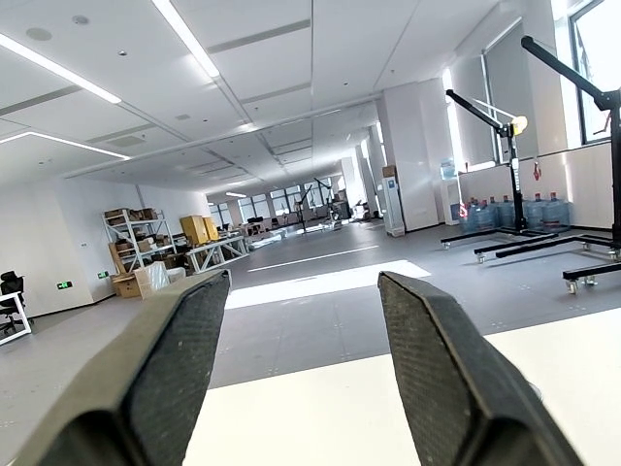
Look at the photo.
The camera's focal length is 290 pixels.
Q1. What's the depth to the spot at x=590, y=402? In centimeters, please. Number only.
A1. 30.0

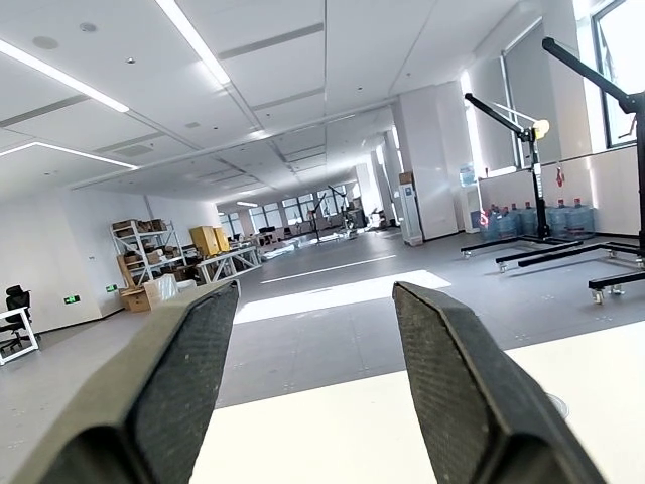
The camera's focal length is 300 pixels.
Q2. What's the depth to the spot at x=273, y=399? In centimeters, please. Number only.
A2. 49.9

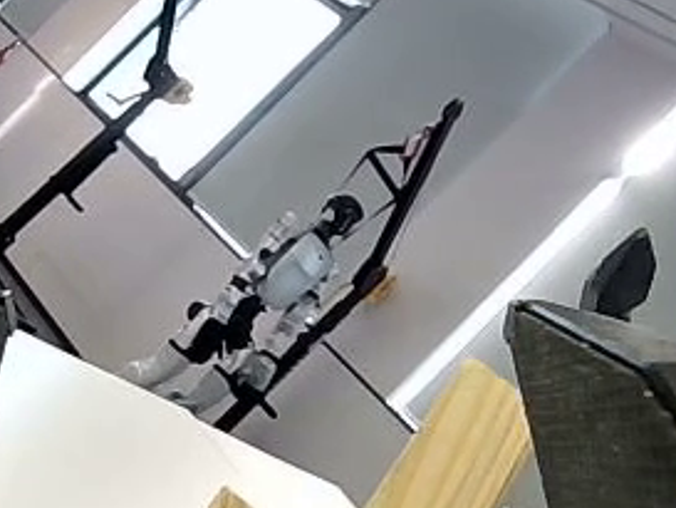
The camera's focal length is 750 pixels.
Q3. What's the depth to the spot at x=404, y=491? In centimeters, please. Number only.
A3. 23.1

